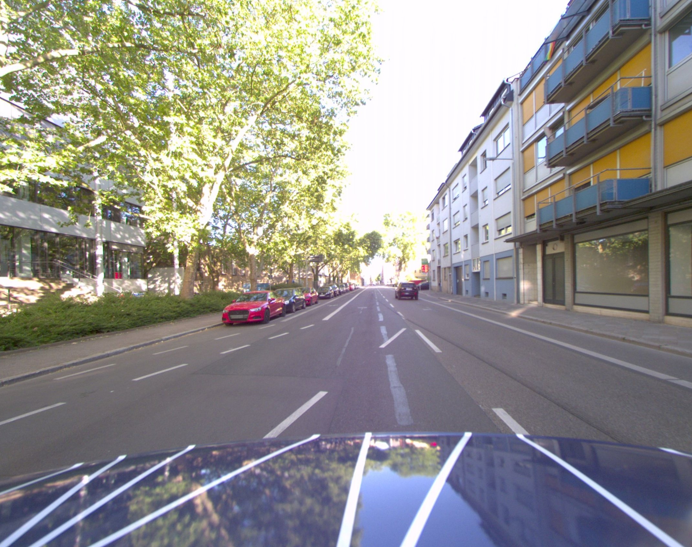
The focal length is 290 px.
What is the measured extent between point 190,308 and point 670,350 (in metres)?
17.2

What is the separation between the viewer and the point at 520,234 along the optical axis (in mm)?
16382

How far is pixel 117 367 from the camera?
7114 millimetres

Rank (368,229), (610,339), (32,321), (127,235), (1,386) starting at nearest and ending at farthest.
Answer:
(1,386), (610,339), (32,321), (127,235), (368,229)

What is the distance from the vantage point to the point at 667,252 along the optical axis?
7.99 meters

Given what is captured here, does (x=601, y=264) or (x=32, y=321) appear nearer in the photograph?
(x=32, y=321)

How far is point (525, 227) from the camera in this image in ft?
52.9

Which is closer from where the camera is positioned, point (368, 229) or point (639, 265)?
point (639, 265)

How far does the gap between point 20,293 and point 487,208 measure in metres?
26.9

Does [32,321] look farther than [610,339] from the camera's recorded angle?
Yes

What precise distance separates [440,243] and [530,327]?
28805 millimetres

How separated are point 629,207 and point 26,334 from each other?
17.5 m

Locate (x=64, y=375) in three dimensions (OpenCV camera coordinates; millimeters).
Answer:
(-5948, 2201, 6738)

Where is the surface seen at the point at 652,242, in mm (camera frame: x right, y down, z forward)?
(9496, -946, 8378)

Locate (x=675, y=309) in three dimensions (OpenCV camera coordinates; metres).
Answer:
(9.61, 1.04, 7.74)

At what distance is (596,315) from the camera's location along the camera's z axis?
35.3 ft

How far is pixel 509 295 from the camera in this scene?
17.9 metres

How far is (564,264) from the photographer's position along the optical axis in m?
12.7

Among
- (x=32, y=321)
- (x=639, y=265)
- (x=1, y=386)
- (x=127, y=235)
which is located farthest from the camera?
(x=127, y=235)

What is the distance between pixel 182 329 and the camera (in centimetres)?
1237

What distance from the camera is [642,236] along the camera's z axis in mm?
9147

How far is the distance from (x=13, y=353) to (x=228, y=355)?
203 inches

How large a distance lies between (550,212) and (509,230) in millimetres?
9422
